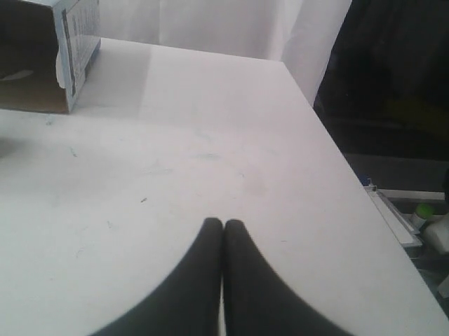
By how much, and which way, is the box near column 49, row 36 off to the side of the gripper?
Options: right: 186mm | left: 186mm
left: 186mm
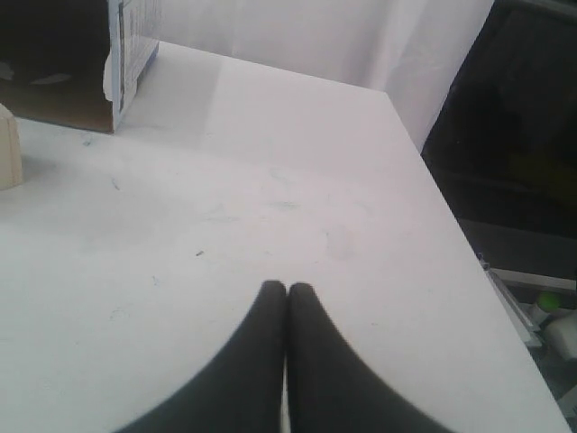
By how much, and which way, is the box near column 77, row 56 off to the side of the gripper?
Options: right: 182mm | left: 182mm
left: 182mm
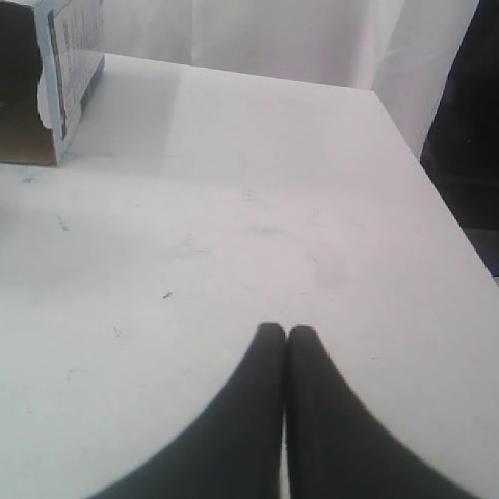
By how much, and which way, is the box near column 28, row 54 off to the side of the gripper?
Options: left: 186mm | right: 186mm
left: 186mm
